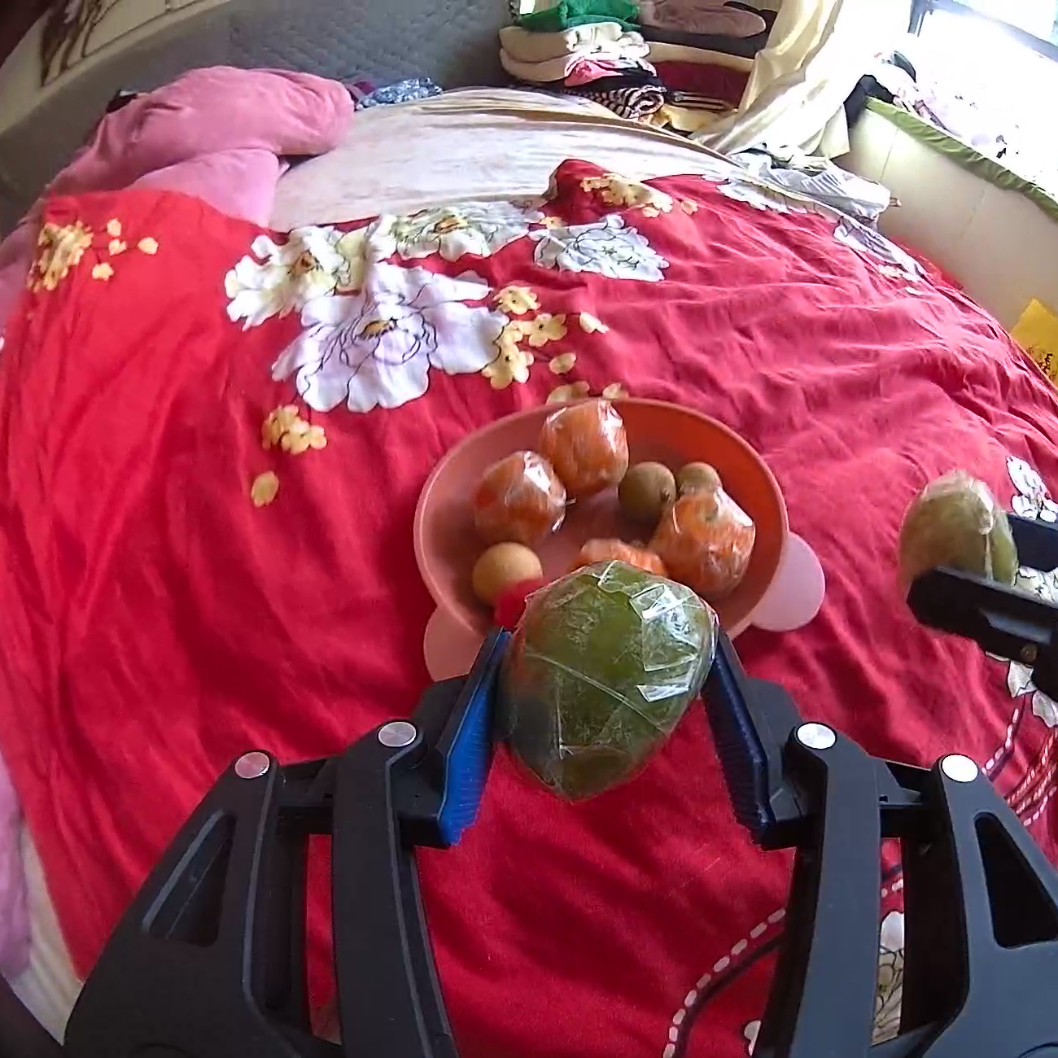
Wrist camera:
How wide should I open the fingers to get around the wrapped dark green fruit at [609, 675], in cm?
3.8cm
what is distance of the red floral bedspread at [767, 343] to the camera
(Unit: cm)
30.5cm
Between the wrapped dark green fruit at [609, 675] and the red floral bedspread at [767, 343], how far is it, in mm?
282mm
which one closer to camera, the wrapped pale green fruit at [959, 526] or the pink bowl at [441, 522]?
the wrapped pale green fruit
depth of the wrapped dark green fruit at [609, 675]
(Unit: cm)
8.9cm
